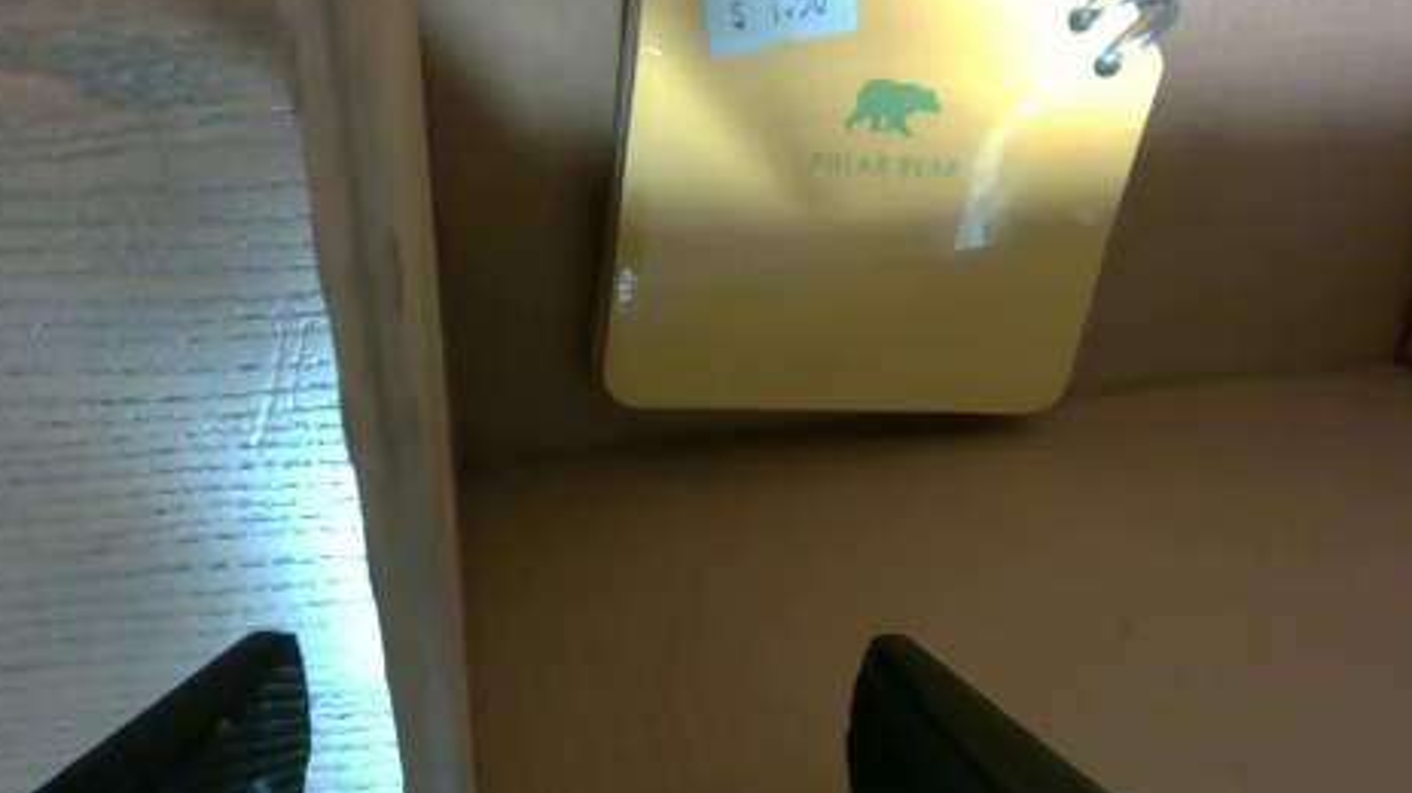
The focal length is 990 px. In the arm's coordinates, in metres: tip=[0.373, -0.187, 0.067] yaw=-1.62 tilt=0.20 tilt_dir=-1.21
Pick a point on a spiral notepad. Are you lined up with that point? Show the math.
Spiral notepad: pixel (892, 80)
Spot straight below the gripper: (484, 375)
Error right in the picture ≈ 0.060 m
Error up in the picture ≈ 0.048 m
Picture right, in the arm's axes = (cos(yaw), sin(yaw)) = (cos(-1.62), sin(-1.62)) = (-0.049, -0.999)
Picture up, in the arm's axes = (-sin(yaw), cos(yaw)) = (0.999, -0.049)
Move = error right × picture right + error up × picture up = 0.060 × (-0.049, -0.999) + 0.048 × (0.999, -0.049) = (0.045, -0.062) m
New position = tip + move = (0.373, -0.187) + (0.045, -0.062) = (0.418, -0.249) m
Distance to move = √(0.045² + (-0.062)²) = 0.077 m
Lined up (within 0.02 m)? 0.077 ≥ 0.02, so no
